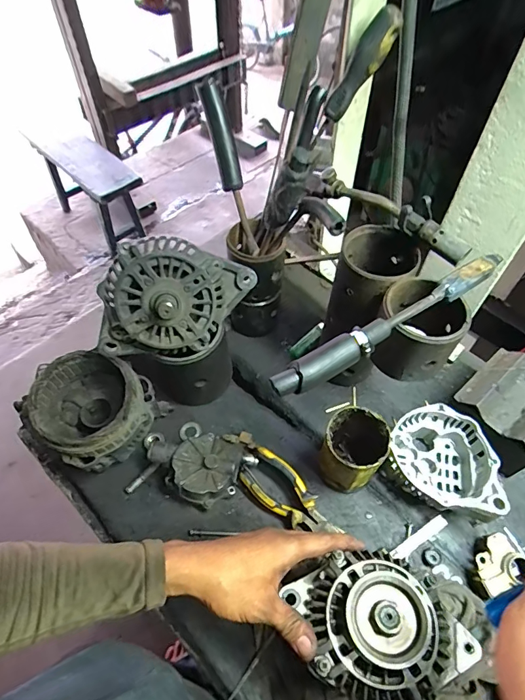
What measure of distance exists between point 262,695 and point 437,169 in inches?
74.77

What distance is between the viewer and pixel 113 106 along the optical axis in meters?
2.235

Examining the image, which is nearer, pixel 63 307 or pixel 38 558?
pixel 38 558

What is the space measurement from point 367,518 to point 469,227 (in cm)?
49.3

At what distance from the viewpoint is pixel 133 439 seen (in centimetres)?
54.2

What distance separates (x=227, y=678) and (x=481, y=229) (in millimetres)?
716

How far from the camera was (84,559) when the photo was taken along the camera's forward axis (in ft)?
1.104

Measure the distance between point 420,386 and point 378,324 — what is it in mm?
280

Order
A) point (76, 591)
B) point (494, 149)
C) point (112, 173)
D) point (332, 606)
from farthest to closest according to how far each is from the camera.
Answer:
1. point (112, 173)
2. point (494, 149)
3. point (332, 606)
4. point (76, 591)

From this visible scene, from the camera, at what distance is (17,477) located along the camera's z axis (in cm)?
144.5

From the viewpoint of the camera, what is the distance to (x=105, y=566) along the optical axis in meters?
0.333

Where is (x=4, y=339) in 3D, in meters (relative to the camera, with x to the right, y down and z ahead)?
(-1.281, -0.049, 2.097)

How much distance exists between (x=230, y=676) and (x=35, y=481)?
126.1 centimetres

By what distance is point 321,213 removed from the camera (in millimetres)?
411

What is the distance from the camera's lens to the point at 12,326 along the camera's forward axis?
214.4 centimetres

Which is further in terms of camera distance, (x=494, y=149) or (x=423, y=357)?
(x=494, y=149)

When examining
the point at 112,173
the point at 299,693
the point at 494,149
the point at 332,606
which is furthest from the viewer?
the point at 112,173

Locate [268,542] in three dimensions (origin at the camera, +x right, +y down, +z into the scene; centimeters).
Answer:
(0.6, 17.7, 37.1)

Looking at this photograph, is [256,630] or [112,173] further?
[112,173]

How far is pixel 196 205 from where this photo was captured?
2667 mm

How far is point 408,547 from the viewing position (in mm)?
489

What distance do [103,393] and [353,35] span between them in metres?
0.519

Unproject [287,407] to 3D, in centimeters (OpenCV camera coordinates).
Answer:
(3.9, 8.8, 62.5)
